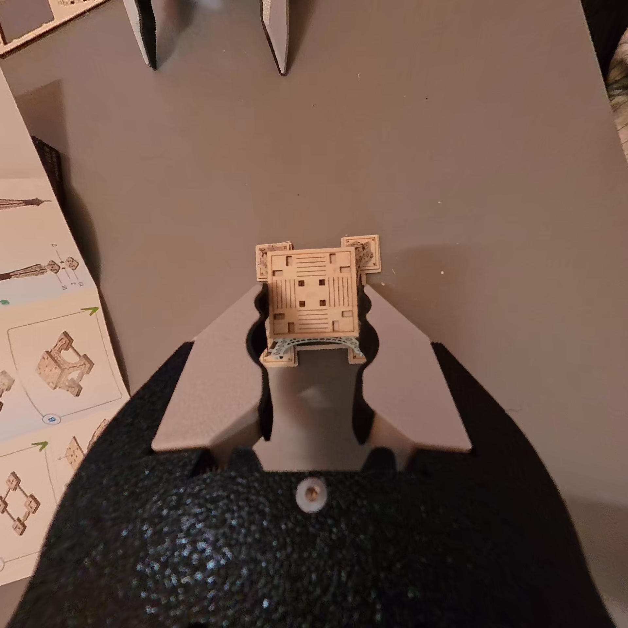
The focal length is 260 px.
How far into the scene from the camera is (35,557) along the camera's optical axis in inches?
6.84

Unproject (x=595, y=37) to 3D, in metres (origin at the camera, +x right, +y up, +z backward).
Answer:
(0.203, 0.199, -0.190)

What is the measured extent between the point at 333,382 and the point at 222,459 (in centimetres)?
11.6

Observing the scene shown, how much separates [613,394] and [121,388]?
31.6 cm

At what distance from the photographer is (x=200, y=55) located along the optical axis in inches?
7.88

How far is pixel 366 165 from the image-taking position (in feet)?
0.60

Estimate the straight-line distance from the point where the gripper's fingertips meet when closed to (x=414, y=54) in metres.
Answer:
0.18

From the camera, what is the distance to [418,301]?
17.4cm

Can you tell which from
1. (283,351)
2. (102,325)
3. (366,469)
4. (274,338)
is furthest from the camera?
(102,325)

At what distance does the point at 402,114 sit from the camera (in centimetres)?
18.3

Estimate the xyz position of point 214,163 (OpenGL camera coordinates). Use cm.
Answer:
(-7.3, 11.1, -19.4)

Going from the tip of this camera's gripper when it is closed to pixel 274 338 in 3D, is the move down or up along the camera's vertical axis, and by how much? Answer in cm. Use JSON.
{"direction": "down", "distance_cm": 2.7}

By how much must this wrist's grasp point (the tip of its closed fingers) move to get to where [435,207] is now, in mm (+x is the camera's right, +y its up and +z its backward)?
(81, 57, -24)

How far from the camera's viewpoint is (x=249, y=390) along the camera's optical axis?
0.247 ft

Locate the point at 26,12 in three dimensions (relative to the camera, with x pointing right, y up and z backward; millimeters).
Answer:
(-235, 246, -215)

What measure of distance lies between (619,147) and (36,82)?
0.43 metres

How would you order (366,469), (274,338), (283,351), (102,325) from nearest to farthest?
(366,469), (274,338), (283,351), (102,325)

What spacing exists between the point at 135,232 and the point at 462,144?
23.9 cm

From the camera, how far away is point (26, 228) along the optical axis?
172 mm

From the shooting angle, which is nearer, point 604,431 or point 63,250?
point 604,431

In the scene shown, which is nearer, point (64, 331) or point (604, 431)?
point (604, 431)

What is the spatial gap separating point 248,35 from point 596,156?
0.26 m

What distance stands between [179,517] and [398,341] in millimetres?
77

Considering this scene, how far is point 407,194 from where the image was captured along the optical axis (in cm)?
17.9

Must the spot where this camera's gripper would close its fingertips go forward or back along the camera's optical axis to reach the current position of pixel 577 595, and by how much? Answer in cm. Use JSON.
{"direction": "back", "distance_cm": 11.1}

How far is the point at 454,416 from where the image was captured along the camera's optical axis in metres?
0.07

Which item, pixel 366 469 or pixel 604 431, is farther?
pixel 604 431
